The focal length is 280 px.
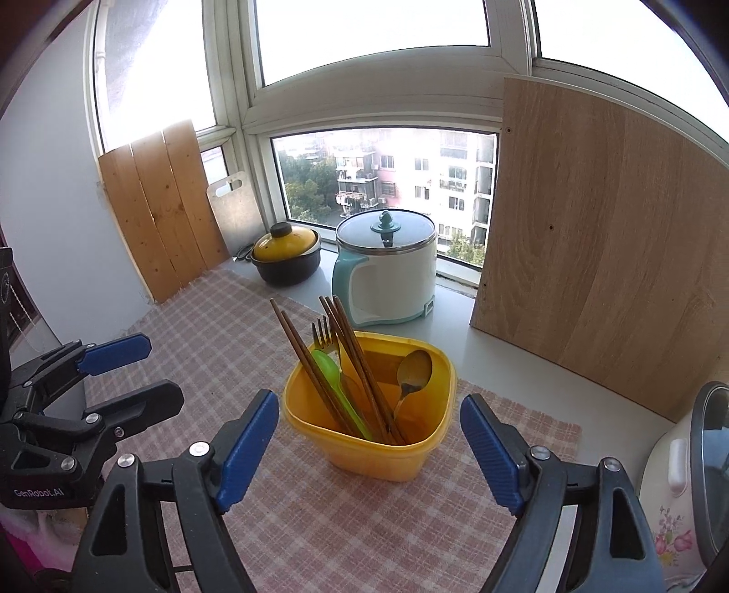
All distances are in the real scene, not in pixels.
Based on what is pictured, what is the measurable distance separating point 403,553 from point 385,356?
0.740ft

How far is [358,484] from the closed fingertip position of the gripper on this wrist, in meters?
0.230

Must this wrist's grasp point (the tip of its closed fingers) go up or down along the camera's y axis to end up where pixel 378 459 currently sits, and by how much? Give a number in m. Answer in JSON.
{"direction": "down", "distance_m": 0.084}

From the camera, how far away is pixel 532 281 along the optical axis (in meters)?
0.363

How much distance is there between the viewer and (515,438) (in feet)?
0.263

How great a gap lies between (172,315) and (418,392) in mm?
622

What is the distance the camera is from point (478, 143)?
396 millimetres

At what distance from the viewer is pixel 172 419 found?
364mm

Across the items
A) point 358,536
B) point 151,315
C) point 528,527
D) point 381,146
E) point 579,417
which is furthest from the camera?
point 151,315

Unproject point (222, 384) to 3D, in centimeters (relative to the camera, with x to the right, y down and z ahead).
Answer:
(-24.3, 11.3, 41.7)

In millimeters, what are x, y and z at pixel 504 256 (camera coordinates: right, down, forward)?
(206, -91, 378)

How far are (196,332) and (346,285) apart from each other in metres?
0.364

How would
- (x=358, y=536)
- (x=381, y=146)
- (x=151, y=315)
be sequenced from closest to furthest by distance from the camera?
(x=358, y=536) < (x=381, y=146) < (x=151, y=315)

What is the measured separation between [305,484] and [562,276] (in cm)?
44.3

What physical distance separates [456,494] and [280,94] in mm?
831

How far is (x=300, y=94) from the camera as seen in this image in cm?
46.1

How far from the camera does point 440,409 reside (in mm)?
252

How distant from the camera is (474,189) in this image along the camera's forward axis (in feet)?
1.516

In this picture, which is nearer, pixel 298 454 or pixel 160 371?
pixel 298 454

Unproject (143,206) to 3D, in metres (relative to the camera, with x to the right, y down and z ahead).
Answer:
(-0.557, -0.276, 0.492)

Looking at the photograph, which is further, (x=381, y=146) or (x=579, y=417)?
(x=381, y=146)

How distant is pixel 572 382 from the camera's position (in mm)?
357

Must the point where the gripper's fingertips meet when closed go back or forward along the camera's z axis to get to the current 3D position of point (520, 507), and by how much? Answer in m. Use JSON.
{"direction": "back", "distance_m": 0.074}

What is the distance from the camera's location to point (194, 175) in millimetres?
572

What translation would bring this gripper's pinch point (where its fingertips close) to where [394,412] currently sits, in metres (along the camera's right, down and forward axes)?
(0.028, 0.066, 0.161)

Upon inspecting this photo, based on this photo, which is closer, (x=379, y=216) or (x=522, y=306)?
(x=522, y=306)

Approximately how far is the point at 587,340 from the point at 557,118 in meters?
0.325
